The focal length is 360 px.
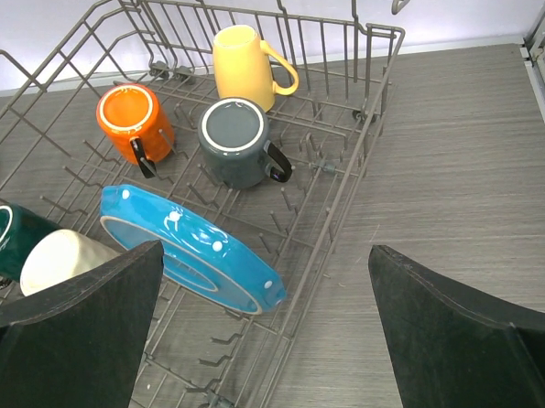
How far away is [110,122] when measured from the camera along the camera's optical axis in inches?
18.33

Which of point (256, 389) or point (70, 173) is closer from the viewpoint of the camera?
point (256, 389)

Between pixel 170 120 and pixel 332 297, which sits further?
pixel 170 120

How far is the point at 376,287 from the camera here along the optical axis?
0.459 ft

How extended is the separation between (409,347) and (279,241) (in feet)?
1.20

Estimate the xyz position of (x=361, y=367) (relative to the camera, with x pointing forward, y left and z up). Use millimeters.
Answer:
(395, -99, -182)

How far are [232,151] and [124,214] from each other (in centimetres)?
16.0

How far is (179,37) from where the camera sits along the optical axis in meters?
0.59

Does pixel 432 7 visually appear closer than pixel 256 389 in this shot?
No

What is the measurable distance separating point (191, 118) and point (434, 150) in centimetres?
37.0

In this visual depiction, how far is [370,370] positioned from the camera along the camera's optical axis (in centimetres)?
39.3

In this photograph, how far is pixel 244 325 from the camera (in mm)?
431

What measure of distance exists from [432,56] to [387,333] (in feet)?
1.87

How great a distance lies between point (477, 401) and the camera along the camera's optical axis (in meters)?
0.07

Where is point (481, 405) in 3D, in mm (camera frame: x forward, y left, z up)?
(72, -43, -41)

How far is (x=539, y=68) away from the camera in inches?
20.98

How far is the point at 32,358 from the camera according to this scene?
0.229 feet

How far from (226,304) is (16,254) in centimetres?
26.0

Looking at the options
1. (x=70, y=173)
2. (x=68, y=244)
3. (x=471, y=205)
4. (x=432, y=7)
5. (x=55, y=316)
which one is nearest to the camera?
(x=55, y=316)

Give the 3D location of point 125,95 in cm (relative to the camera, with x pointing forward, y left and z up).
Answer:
(47.9, 19.6, 14.5)

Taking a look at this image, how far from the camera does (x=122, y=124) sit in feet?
1.53

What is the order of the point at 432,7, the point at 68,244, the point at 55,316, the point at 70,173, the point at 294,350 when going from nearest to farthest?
1. the point at 55,316
2. the point at 68,244
3. the point at 294,350
4. the point at 432,7
5. the point at 70,173

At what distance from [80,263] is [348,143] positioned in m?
0.37
